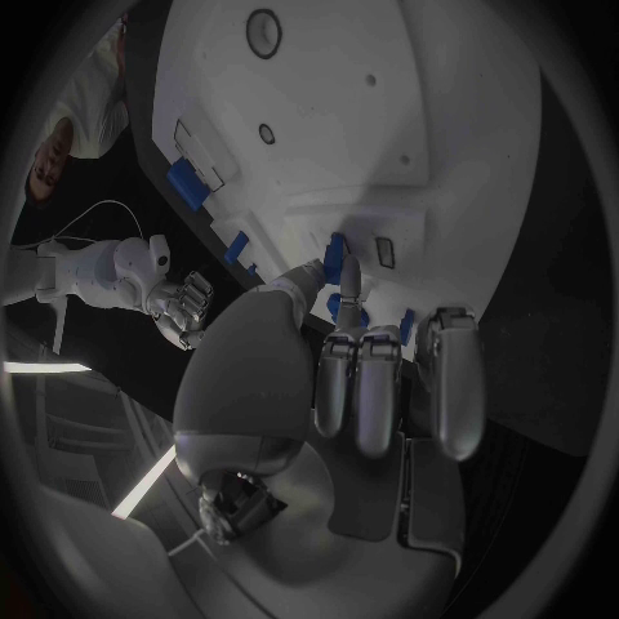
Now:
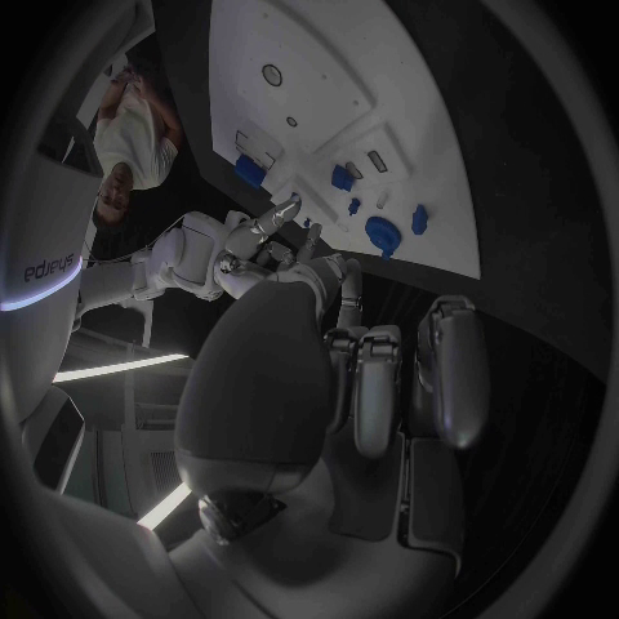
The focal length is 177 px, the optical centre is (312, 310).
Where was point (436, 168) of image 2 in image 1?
[458, 289]
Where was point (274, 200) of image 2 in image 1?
[215, 229]
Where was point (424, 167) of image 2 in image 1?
[444, 282]
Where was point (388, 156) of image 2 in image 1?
[408, 256]
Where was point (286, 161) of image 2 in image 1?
[240, 189]
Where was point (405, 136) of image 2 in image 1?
[444, 241]
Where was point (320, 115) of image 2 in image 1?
[325, 145]
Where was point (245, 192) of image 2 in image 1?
[182, 203]
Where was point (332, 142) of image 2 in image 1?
[321, 192]
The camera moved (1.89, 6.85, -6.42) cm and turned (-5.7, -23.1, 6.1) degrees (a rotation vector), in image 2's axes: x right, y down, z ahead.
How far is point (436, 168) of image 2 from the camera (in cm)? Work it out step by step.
Same point in image 1: (458, 289)
Lens distortion: too large to triangulate
Depth by eye ≈ 11.1 cm
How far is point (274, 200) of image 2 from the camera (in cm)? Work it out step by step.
Same point in image 1: (215, 229)
Lens distortion: too large to triangulate
Depth by eye ≈ 36.1 cm
